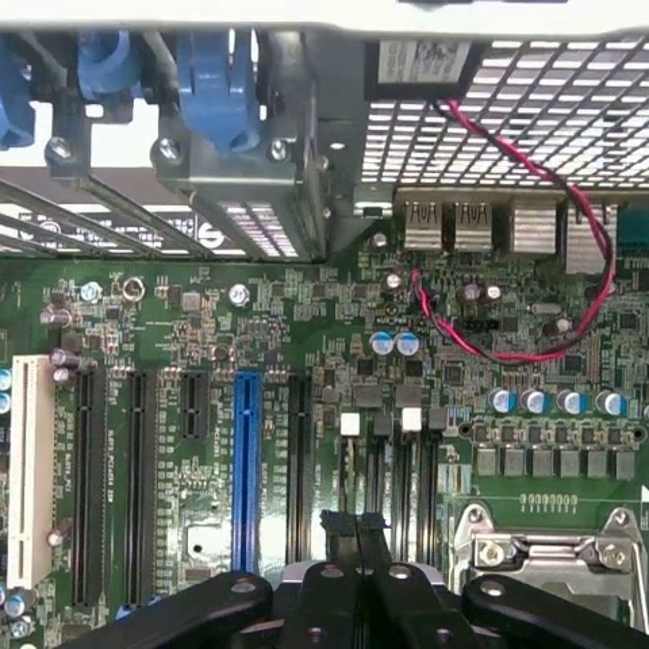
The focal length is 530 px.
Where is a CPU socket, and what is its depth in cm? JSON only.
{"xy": [546, 555], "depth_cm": 19.7}
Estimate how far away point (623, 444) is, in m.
0.203
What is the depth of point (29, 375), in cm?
19.4
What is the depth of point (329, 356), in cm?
20.6
